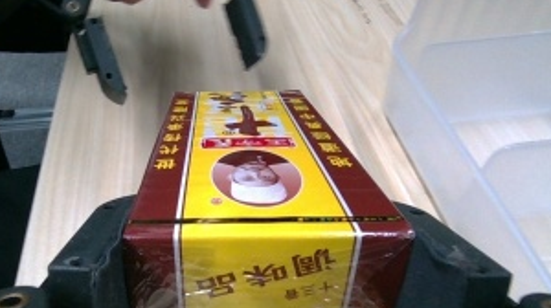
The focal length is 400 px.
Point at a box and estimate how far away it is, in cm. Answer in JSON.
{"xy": [269, 233], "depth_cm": 7.7}
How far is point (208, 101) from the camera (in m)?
0.176
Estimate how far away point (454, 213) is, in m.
0.208
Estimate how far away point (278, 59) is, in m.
0.323
